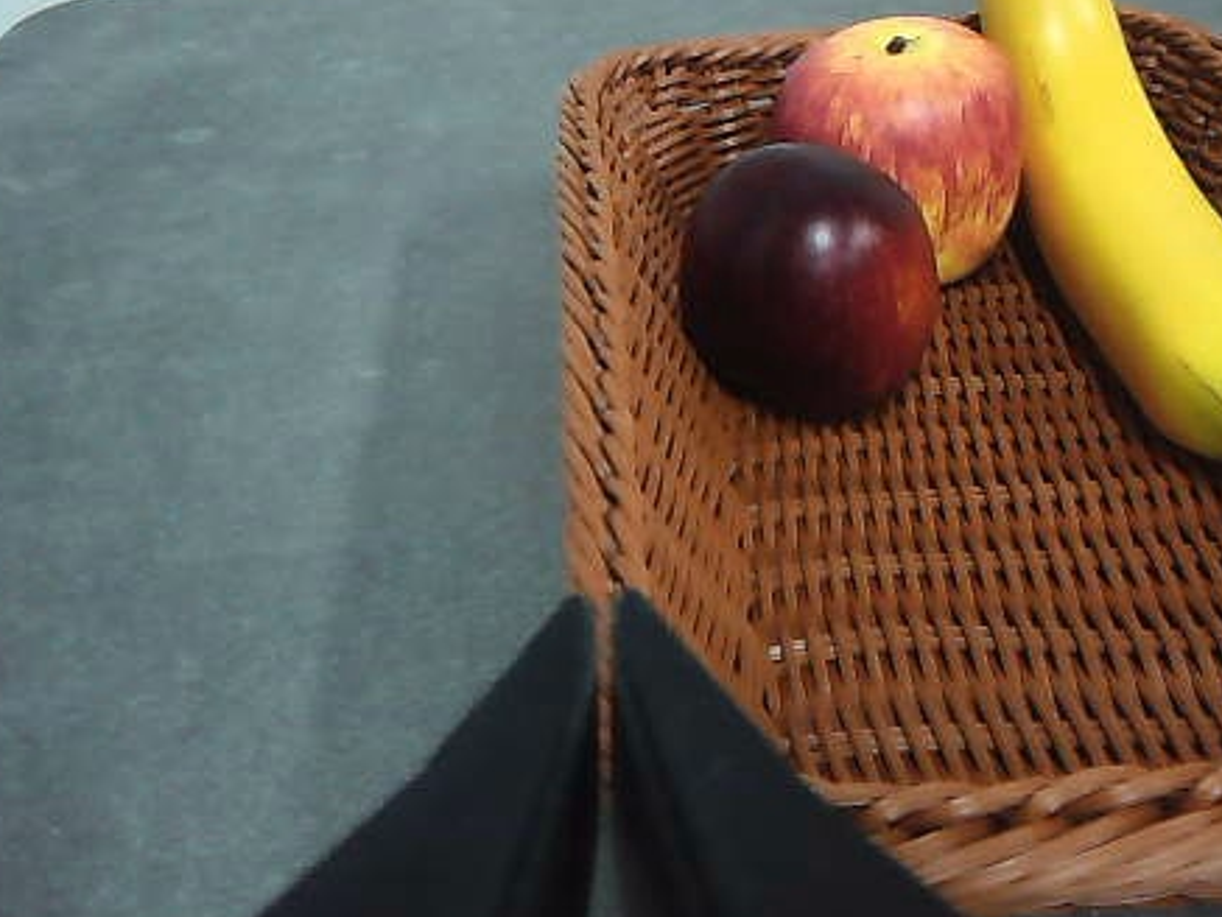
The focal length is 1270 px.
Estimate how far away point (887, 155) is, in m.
0.325
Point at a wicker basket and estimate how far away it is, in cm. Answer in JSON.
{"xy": [1091, 672], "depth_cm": 24.9}
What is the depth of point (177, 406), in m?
0.360
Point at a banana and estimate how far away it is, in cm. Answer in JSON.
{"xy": [1184, 311], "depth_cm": 28.7}
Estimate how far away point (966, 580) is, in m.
0.271
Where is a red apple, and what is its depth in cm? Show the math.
Position in the image: (910, 93)
Opposite edges: (826, 38), (1013, 202)
Size in pixels = √((1013 - 826)² + (202 - 38)²) = 249 px
True size ≈ 6.8 cm
Distance = focal length × true size / size in pixels = 1270 × 6.8 / 249 = 34.7 cm
